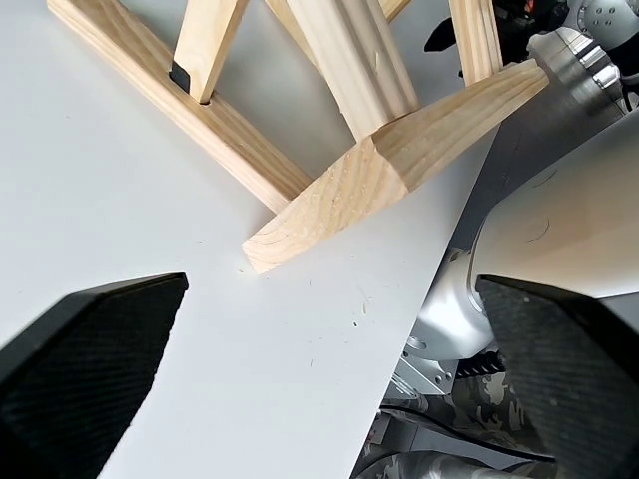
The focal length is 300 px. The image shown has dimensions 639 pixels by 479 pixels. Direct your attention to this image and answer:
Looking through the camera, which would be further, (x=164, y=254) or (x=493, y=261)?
(x=493, y=261)

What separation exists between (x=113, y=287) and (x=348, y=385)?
0.597ft

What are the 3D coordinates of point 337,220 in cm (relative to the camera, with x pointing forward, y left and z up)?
(13.6, -0.5, 1.9)

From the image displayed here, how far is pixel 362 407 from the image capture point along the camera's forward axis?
0.22m

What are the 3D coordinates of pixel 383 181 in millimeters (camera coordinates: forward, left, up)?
(108, -21, 29)

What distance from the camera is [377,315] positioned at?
0.25 metres

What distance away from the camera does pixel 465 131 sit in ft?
0.45

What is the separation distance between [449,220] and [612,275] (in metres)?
0.20

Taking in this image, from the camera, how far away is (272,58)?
298mm

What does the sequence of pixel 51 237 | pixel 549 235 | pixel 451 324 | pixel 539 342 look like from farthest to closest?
1. pixel 451 324
2. pixel 549 235
3. pixel 51 237
4. pixel 539 342

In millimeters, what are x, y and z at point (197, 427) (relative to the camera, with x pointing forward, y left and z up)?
(166, 71, -91)

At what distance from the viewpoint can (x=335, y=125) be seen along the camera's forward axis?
12.15 inches

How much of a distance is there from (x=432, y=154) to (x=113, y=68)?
237mm

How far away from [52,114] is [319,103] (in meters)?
0.22

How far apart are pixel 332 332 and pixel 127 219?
0.15 metres

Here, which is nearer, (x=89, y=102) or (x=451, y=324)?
(x=89, y=102)

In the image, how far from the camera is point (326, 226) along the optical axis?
143 millimetres

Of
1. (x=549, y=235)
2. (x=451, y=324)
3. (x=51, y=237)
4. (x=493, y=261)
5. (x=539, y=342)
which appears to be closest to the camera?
(x=539, y=342)

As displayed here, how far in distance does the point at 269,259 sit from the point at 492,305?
14.1 cm

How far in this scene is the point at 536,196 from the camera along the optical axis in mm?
235

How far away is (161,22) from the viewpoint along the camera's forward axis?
0.25 metres

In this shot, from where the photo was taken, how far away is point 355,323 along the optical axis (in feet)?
0.78
